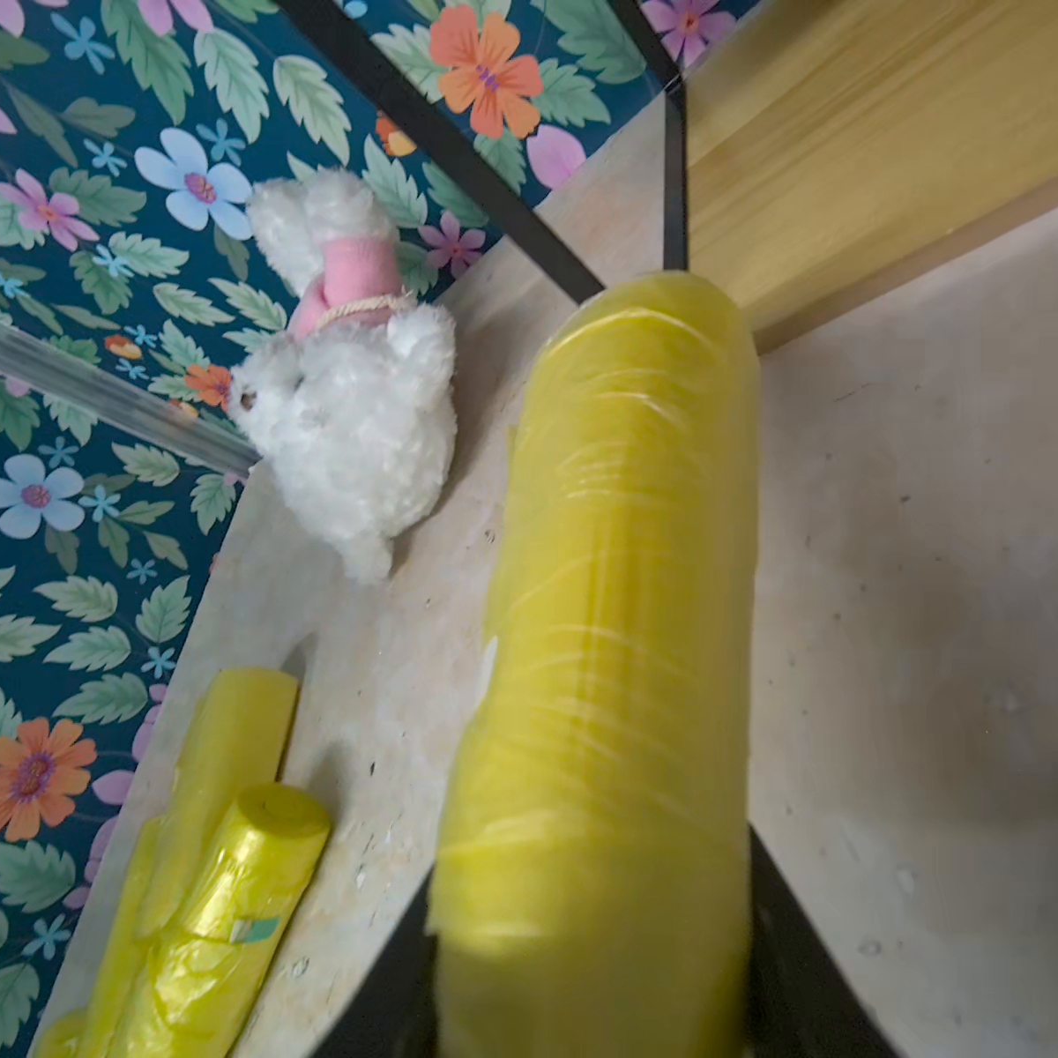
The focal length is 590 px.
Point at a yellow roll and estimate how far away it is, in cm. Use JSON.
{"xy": [208, 957], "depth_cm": 26.4}
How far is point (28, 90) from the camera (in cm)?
43.8
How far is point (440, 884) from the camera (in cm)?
6.5
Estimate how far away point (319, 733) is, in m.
0.353
